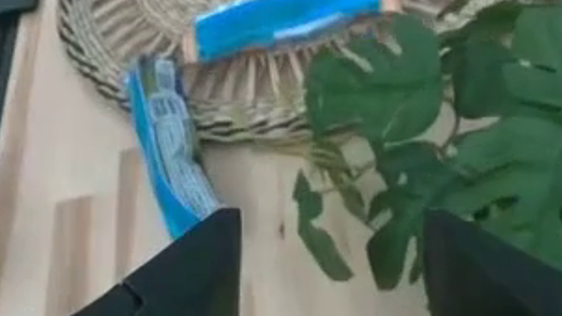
1. The surface at (207, 261): less than 0.048 metres from camera?
no
2. Distance from the surface at (252, 145) to the surface at (157, 218)? Tell me briefly.
About 0.069 metres apart.
3. What is the distance between the surface at (207, 261) and the surface at (209, 13), measured point to point? Tell me briefly.
roughly 0.318 metres
4. How far is it from the surface at (380, 270) over to the surface at (525, 119)? Tell me briefly.
Around 0.093 metres, point to point.
5. what depth is the surface at (252, 145) at
Tell me briefly.
0.359 metres or so.
6. ok so the surface at (380, 270) and the surface at (209, 13), which one is further away from the camera in this shot
Tell me briefly.
Probably the surface at (209, 13).
7. Range to the surface at (157, 218)? Tell me briefly.
0.354 metres from the camera.
8. How far into the scene is the surface at (525, 119), counting from the camera? Tell me briefly.
Approximately 0.175 metres.
